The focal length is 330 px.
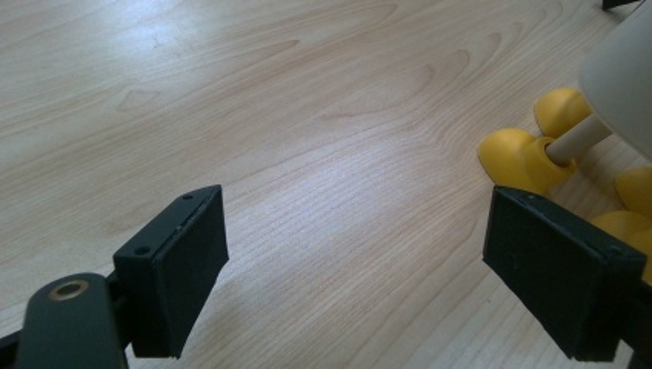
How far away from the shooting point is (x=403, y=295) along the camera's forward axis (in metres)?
0.150

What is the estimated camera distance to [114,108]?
160mm

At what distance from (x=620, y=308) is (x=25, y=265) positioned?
17.8 centimetres

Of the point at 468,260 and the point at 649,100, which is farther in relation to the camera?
the point at 468,260

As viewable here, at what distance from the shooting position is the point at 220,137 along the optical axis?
6.54 inches

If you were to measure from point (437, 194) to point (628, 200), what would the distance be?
0.437 feet

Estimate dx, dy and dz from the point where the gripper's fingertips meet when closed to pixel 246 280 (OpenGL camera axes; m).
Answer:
(-0.043, -0.034, -0.026)

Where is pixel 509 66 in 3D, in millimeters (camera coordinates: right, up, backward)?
(143, 90, -255)

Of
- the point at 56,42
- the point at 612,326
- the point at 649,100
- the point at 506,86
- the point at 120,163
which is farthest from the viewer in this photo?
the point at 506,86

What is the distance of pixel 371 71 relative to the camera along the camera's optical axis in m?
0.214

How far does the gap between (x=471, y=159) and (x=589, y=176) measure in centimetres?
8.9

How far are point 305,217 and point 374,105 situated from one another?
0.086 meters

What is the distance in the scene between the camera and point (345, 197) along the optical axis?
16.7 centimetres

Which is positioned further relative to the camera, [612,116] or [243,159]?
[243,159]

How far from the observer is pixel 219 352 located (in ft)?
0.406

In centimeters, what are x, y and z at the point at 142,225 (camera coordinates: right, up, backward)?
(-7.6, -1.7, -13.8)

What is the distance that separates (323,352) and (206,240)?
0.251ft

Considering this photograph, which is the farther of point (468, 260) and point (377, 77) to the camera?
point (377, 77)

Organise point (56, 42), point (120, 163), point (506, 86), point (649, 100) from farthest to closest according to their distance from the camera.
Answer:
point (506, 86) → point (56, 42) → point (120, 163) → point (649, 100)

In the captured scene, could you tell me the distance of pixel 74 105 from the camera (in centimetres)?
15.6

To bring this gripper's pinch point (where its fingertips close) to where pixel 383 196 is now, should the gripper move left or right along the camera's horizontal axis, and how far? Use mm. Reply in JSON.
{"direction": "right", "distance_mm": 20}

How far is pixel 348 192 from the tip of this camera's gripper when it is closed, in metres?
0.056

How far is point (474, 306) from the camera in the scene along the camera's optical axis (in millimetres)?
156

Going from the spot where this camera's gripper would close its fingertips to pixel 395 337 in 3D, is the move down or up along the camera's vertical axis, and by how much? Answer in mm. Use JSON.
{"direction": "down", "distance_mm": 59}

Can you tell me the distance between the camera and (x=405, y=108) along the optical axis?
20.6 cm

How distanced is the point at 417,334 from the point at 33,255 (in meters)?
0.156

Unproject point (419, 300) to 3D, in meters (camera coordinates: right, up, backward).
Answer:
(0.043, -0.053, -0.151)
